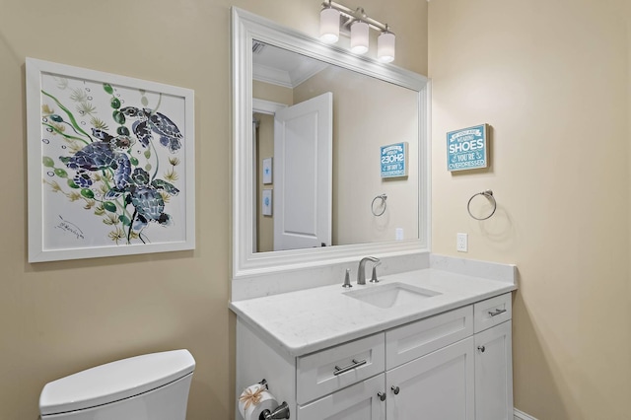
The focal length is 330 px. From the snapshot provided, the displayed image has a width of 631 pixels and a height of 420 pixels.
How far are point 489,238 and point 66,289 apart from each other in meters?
2.07

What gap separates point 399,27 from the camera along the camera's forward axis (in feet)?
6.92

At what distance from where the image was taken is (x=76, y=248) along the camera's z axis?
1.17 metres

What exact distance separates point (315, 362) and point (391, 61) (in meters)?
1.79

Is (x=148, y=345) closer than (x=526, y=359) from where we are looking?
Yes

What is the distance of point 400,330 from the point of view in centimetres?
130

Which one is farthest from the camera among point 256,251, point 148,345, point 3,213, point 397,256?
point 397,256

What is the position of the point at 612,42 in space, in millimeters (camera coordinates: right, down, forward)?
(1338, -752, 1465)

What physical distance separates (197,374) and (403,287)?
1.14 m

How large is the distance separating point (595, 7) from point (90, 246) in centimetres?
241

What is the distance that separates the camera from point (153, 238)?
131cm

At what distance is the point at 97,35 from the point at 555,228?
7.22 ft

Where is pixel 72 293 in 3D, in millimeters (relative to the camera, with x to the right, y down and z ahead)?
(-873, 299, 1170)

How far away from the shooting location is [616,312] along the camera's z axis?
146 cm

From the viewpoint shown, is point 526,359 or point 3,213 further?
point 526,359

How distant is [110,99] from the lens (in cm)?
123

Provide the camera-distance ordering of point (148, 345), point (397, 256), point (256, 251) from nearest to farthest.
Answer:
point (148, 345), point (256, 251), point (397, 256)

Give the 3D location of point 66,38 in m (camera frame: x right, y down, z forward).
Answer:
(-0.89, -0.61, 1.16)

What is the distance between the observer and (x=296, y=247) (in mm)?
1725

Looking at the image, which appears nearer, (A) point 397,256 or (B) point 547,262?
(B) point 547,262

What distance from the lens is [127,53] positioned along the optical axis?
127 cm

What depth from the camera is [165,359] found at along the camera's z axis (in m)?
1.21

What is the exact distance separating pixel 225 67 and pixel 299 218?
806 millimetres
